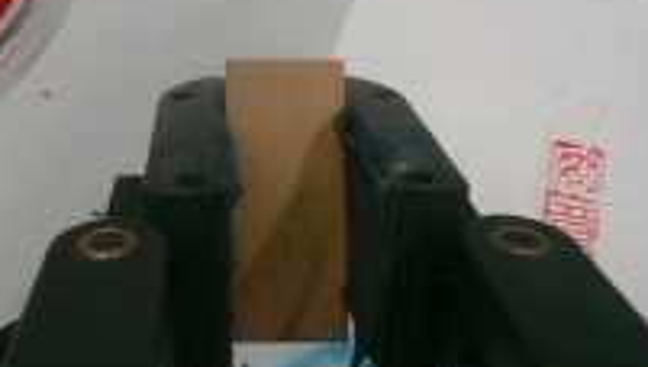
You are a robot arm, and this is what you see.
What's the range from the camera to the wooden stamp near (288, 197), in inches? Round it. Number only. 4
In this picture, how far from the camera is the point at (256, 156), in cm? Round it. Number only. 10
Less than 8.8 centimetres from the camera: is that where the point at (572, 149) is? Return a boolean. false
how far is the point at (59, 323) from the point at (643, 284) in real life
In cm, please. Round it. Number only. 15
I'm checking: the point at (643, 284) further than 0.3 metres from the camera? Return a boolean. false
